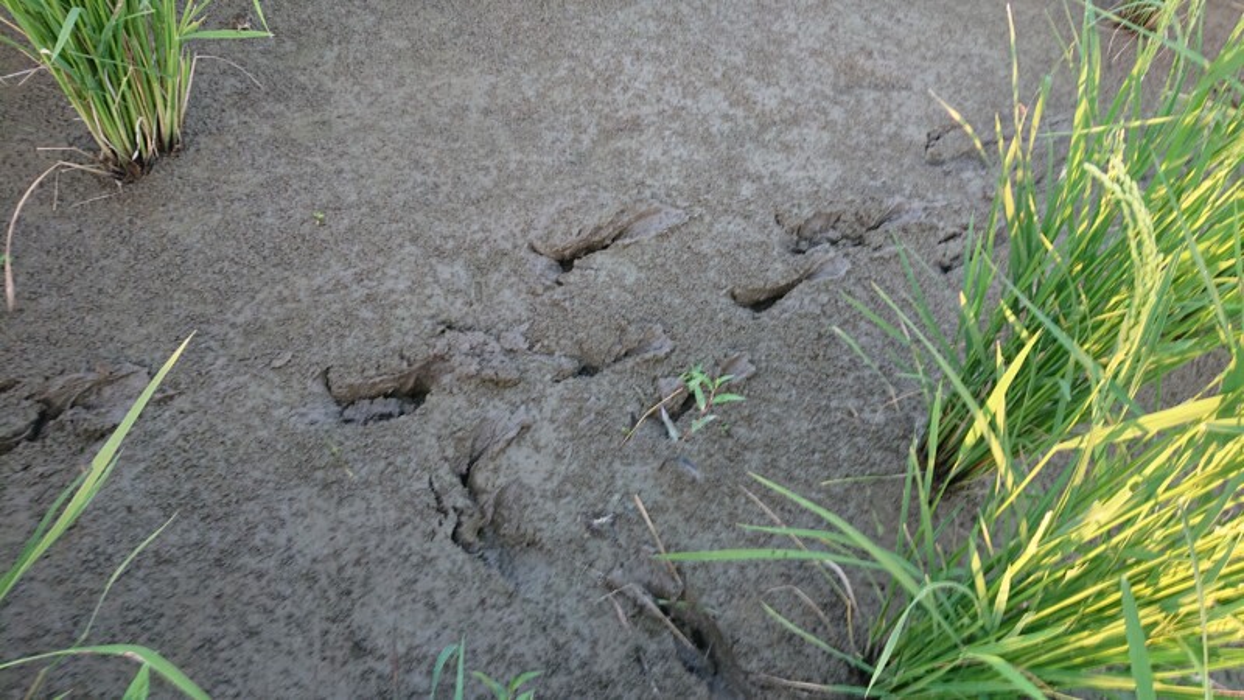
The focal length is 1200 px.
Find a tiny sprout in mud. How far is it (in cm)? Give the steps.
Location: (698, 395)
Edge pixels: (622, 439), (734, 378)
Size in the image = sqrt((734 - 622)^2 + (439 - 378)^2) = 128 px
True size ≈ 9.2 cm
Distance = focal length * true size / size in the image = 1200 * 9.2 / 128 = 86.2 cm
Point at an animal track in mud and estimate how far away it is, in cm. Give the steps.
Location: (611, 234)
Edge pixels: (540, 254), (684, 212)
Size in the image = sqrt((684 - 540)^2 + (254 - 212)^2) = 150 px
True size ≈ 12.2 cm
Distance = focal length * true size / size in the image = 1200 * 12.2 / 150 = 97.6 cm
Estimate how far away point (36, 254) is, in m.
0.885
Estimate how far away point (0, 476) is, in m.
0.778
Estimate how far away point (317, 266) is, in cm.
91.2
